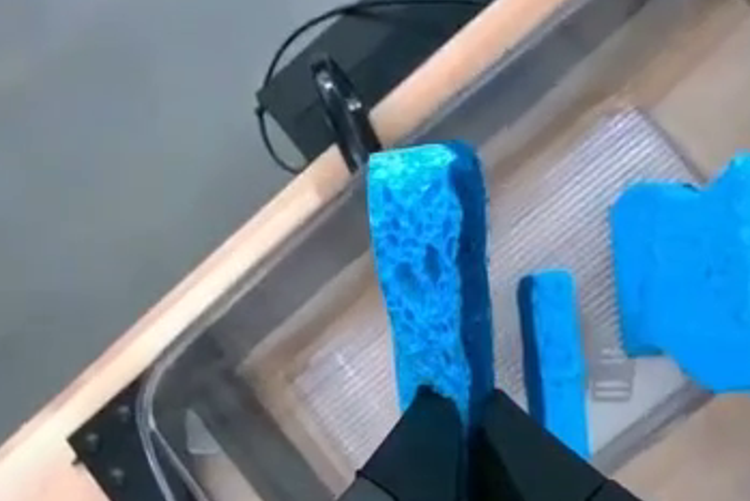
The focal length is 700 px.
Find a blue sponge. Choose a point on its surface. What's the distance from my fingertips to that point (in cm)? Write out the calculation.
Where the fingertips would meet: at (472, 427), depth ≈ 11.0 cm
Blue sponge: at (549, 310), depth ≈ 20.2 cm
Forward = object depth - fingertip depth = 20.2 - 11.0 = 9.2 cm
Right of the fingertips ≈ 3.1 cm
Down from the fingertips ≈ -1.8 cm
Distance = √(forward² + right² + down²) = √(9.2² + 3.1² + (-1.8)²) = 9.9 cm
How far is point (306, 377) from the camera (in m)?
0.324
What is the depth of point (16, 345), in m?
1.302
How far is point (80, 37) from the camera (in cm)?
130.7
